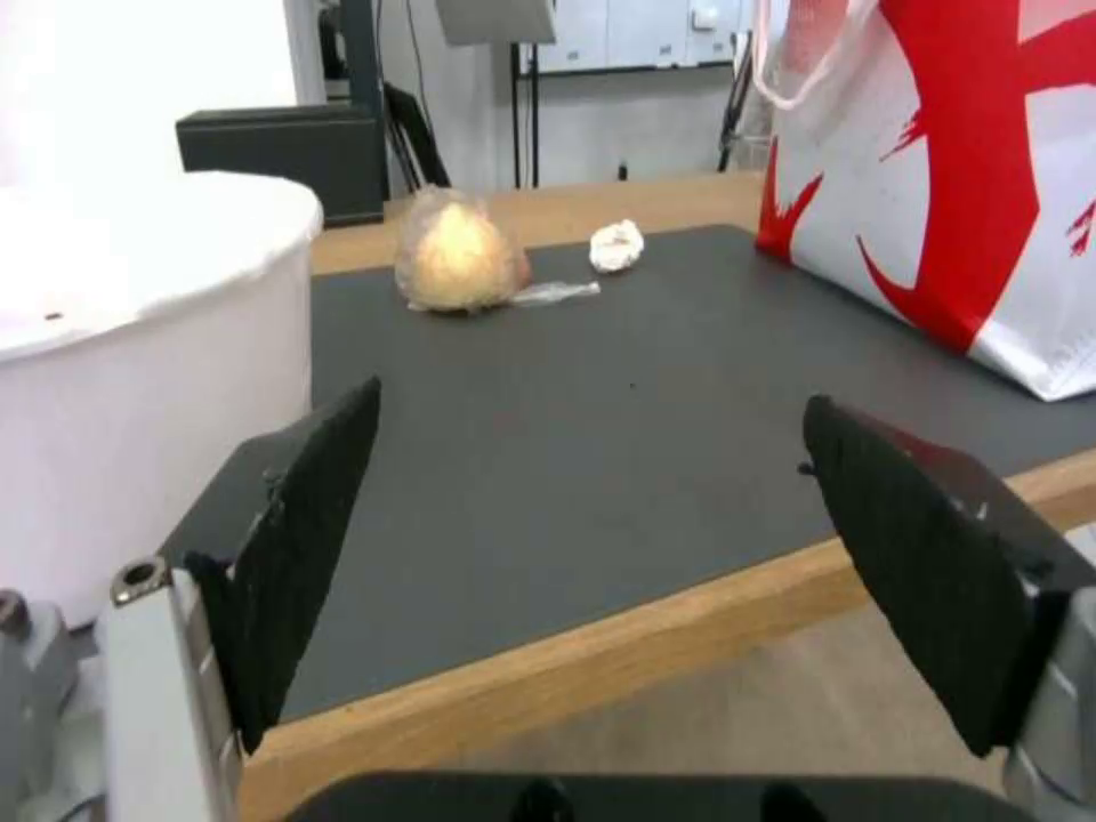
<question>What's the overall length of the small white tissue wad at (618,244)?
a. 5.2 cm
b. 2.5 cm
c. 1.2 cm</question>
<answer>a. 5.2 cm</answer>
<question>Of the red-and-white takeout bag at (970,170) and the tan wrapped ball at (457,254), which lies nearer to the camera?
a. the red-and-white takeout bag
b. the tan wrapped ball</question>
<answer>a. the red-and-white takeout bag</answer>
<question>please estimate depth for the small white tissue wad at (618,244)
a. 223.9 cm
b. 106.5 cm
c. 50.7 cm</question>
<answer>c. 50.7 cm</answer>
<question>Estimate the distance that separates the small white tissue wad at (618,244) and the bowl at (148,377).
a. 39.7 cm
b. 77.8 cm</question>
<answer>a. 39.7 cm</answer>
<question>need width of the tan wrapped ball at (457,254)
a. 3.1 cm
b. 9.9 cm
c. 5.5 cm
d. 1.7 cm</question>
<answer>b. 9.9 cm</answer>
<question>What's the depth of the bowl at (148,377) in this frame?
a. 11.2 cm
b. 17.6 cm
c. 7.2 cm</question>
<answer>b. 17.6 cm</answer>
